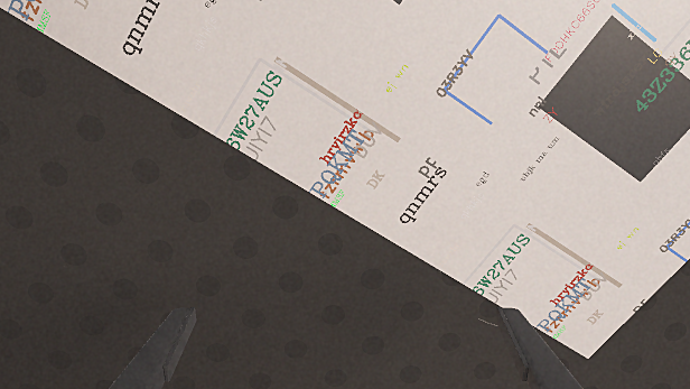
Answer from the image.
- lens-to-surface at (640, 321) distance (cm): 23.9
- the surface at (385, 361) depth estimate (cm): 24.2
- the surface at (337, 229) camera distance (cm): 21.6
- camera range gap the surface at (645, 353) over the surface at (239, 1) (cm): 6.5
- distance from camera to the surface at (659, 192) (cm): 21.4
